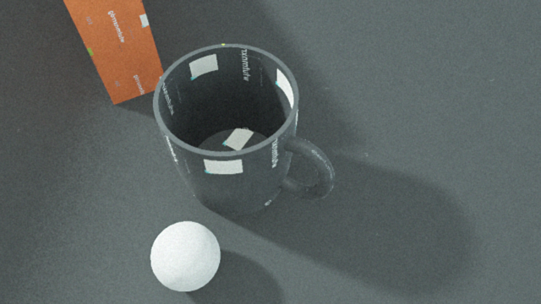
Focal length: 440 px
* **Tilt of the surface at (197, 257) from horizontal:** 36°
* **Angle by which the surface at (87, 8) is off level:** 90°
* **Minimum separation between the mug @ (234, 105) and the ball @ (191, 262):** 0.017 metres
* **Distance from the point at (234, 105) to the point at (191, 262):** 0.123 metres
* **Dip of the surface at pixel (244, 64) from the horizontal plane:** 89°
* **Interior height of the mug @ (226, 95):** 0.083 metres
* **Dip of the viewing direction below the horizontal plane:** 57°
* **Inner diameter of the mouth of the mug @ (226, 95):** 0.080 metres
